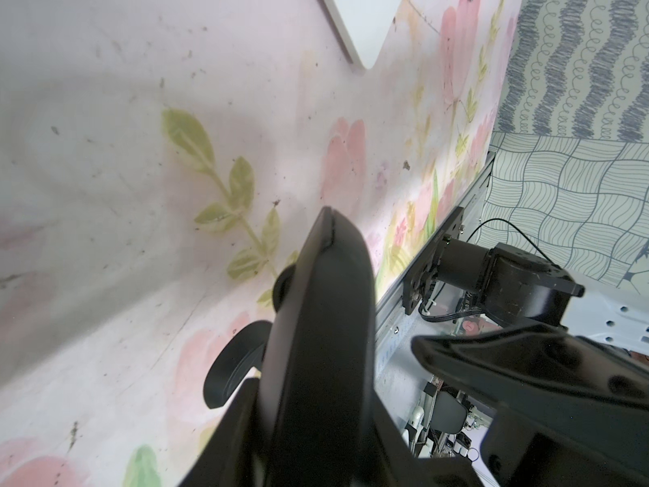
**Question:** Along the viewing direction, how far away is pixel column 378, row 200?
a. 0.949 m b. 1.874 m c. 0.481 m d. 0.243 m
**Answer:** d

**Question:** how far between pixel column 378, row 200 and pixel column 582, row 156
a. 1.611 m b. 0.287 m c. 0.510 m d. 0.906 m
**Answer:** c

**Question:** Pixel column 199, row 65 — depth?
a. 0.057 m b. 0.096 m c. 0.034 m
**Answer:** b

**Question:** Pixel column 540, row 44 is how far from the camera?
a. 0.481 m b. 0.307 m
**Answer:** a

